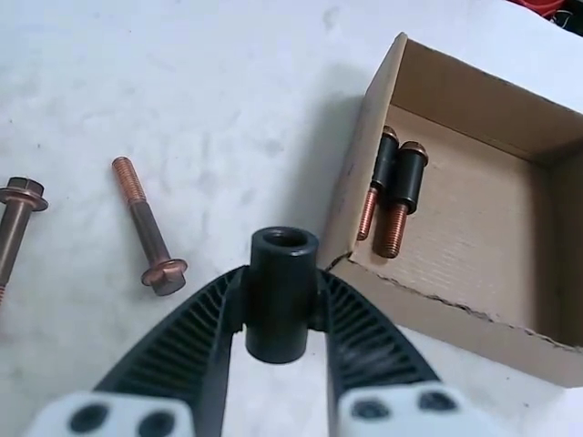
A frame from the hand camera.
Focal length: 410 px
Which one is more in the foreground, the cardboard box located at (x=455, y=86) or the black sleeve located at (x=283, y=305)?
The black sleeve
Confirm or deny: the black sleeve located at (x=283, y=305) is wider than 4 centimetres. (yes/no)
No
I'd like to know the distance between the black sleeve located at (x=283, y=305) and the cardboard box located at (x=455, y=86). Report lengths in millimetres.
205 millimetres
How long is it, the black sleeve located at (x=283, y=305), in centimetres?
4.1 centimetres
